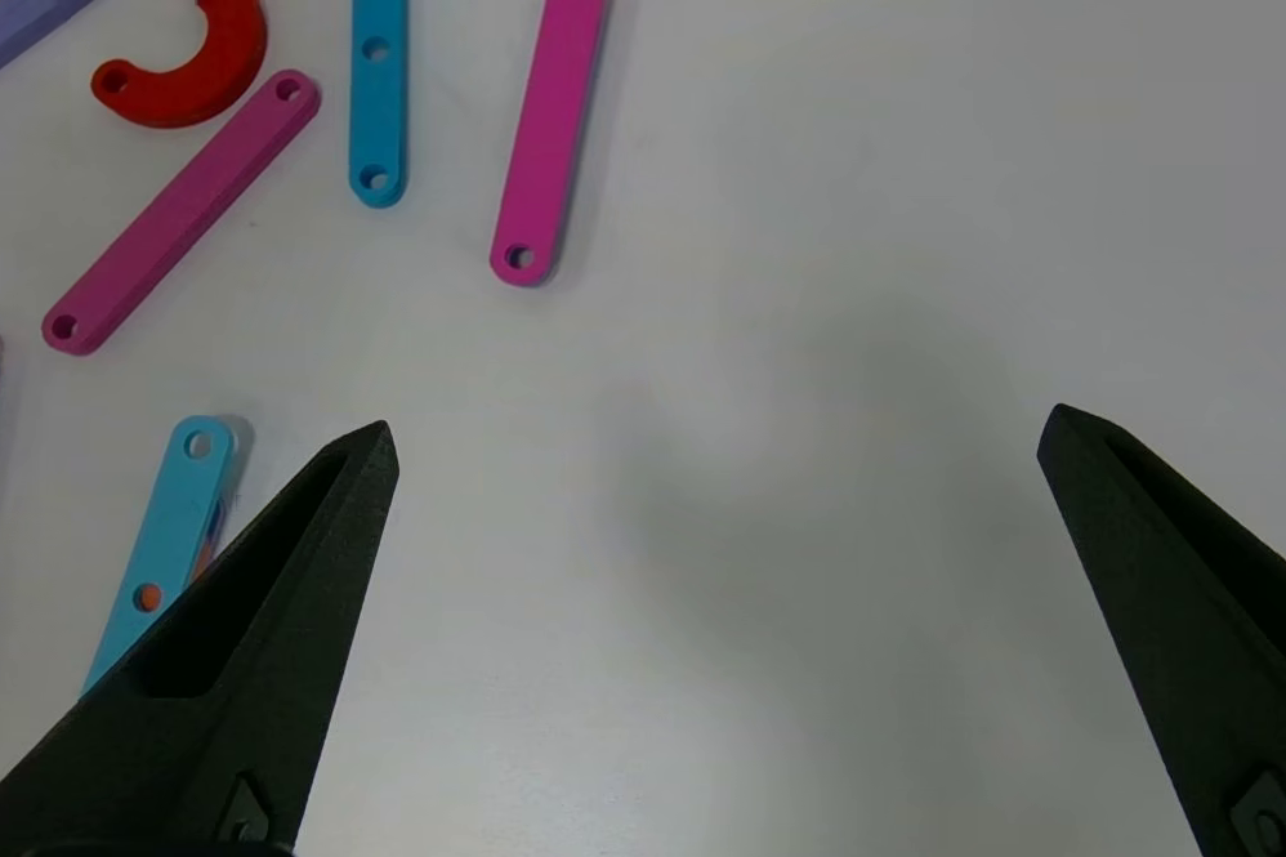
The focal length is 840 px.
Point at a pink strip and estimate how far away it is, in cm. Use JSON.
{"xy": [199, 195], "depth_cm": 28.9}
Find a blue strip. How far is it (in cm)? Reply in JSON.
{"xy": [382, 79], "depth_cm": 29.5}
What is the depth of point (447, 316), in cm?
28.5
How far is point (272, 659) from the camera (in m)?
0.082
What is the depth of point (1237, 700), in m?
0.082
